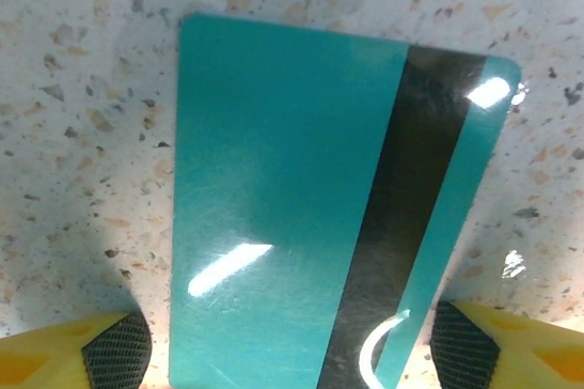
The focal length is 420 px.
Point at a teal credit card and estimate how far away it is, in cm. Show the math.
Position in the image: (333, 152)
Edges: (174, 199), (456, 238)
Size in pixels = sqrt((456 - 174)**2 + (238 - 199)**2) = 285 px
Real size ~ 5.4 cm
Depth = focal length * real size / size in pixels = 420 * 5.4 / 285 = 8.0 cm
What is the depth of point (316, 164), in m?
0.07
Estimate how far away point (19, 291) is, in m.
0.09
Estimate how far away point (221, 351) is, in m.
0.09
